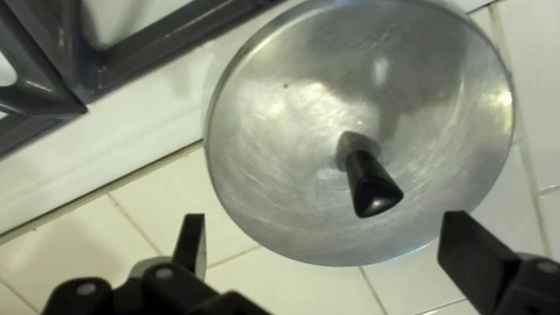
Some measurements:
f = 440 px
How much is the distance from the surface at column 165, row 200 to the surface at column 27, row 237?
~99 mm
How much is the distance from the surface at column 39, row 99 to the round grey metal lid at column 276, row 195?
~136 mm
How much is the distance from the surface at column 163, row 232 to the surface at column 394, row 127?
~155 mm
